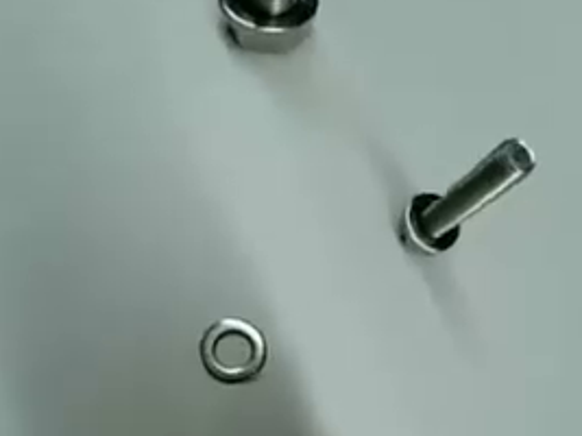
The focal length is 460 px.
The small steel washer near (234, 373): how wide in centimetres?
approx. 1.9 cm
